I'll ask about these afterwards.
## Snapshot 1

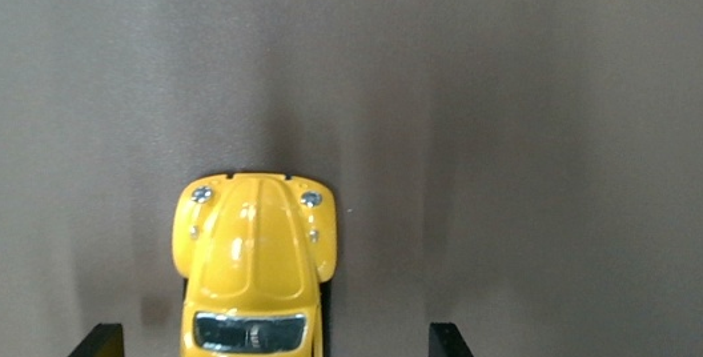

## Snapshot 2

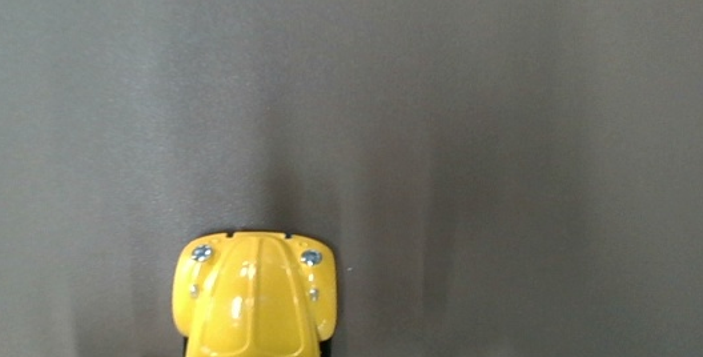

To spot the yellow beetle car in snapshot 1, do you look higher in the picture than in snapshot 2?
yes
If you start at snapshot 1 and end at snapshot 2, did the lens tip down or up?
up
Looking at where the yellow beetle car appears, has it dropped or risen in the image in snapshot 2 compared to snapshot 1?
dropped
